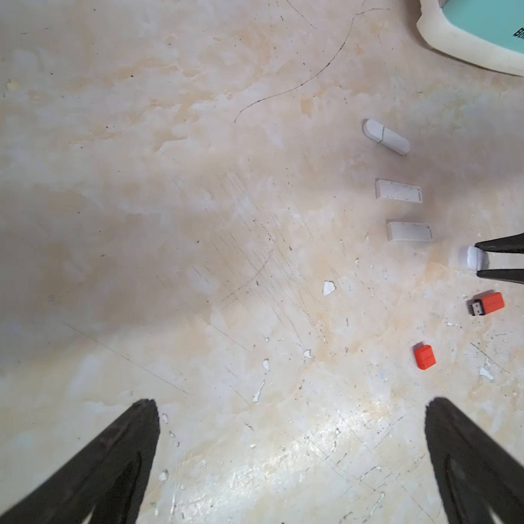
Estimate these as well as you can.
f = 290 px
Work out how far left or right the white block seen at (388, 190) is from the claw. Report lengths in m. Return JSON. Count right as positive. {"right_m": 0.103}
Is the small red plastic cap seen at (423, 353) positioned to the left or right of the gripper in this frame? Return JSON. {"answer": "right"}
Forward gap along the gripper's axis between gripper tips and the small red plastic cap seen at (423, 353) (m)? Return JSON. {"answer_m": 0.143}
